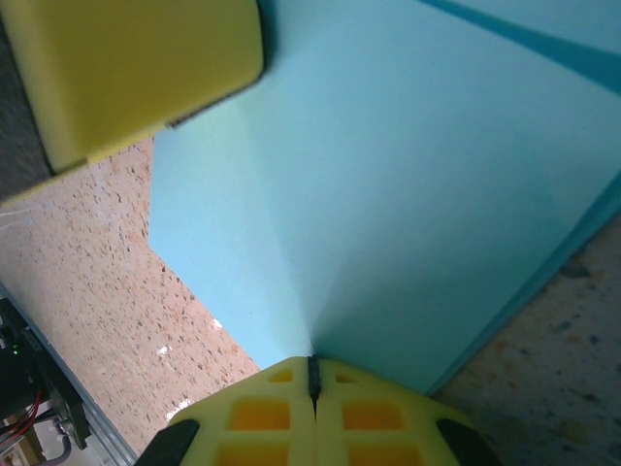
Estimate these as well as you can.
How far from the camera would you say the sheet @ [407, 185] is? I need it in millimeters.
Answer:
Around 63 mm.
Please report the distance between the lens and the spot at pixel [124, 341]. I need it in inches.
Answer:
Around 7.5 in.
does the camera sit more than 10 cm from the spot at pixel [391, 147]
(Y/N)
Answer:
N.
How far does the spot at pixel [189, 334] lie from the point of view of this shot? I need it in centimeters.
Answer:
Around 13.6 cm.
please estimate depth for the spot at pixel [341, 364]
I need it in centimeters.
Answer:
Around 8.5 cm.
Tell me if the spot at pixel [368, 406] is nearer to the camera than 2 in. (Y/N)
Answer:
N.
